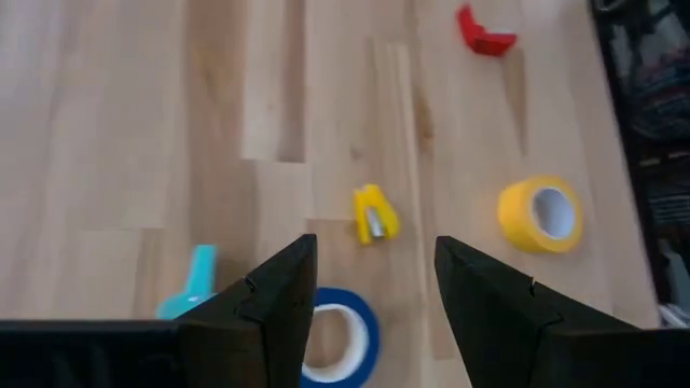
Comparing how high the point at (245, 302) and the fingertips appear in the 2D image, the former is lower.
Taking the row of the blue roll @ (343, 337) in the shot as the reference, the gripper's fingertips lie above it.
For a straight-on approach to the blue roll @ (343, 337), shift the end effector 0.013 metres left and 0.108 metres down.
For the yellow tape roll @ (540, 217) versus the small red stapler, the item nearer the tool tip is the yellow tape roll.
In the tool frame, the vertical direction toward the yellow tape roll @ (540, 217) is down.
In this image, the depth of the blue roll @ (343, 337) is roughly 0.226 metres.
